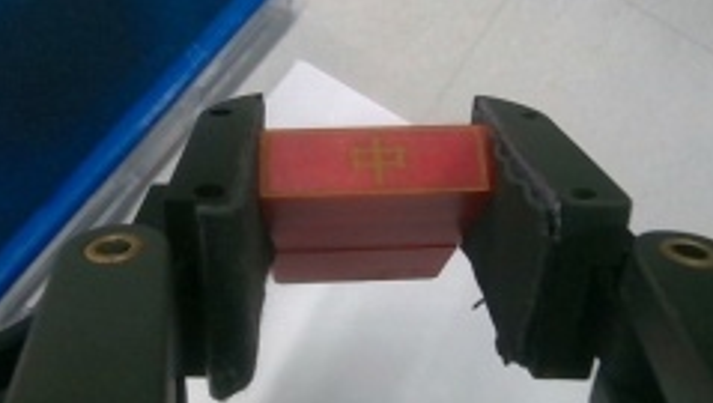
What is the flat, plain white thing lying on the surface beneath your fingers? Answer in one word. Paper
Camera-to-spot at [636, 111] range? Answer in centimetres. Depth: 22.1 cm.
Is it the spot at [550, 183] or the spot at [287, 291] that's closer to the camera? The spot at [550, 183] is closer to the camera.
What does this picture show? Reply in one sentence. A dark gripper's two fingers are holding a red box-like object above a white sheet on a pale surface, with something blue at the upper left.
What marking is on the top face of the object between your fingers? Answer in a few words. A gold Chinese character (中) and border
